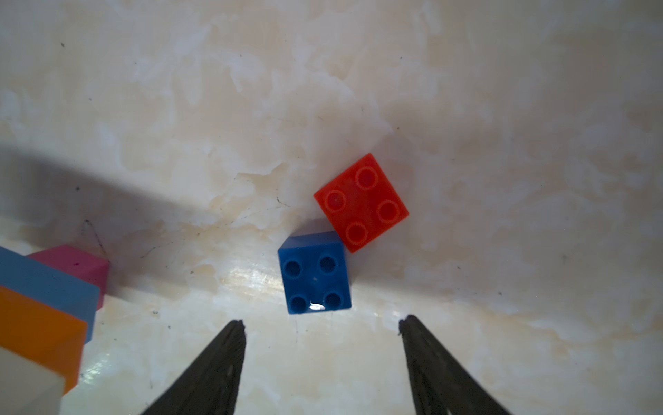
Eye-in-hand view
> As seen by the hand camera, should the hand move up or down to line up on the blue brick at (311, 255)?
up
> How far in front of the tool tip does the small red lego brick at (360, 202) sit along the gripper's axis, ignoring sideways offset? [cm]
3.3
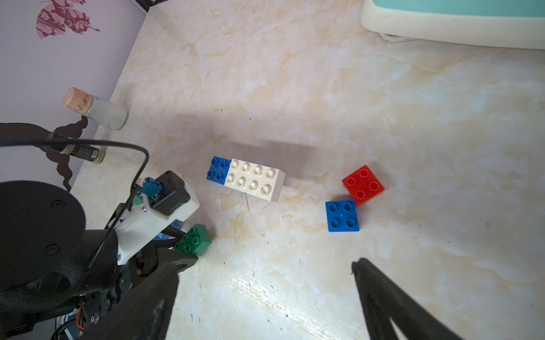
> How far in front of the tool tip does the green brick at (196, 241) sit along the gripper's axis, ignoring sideways offset? [cm]
14.4
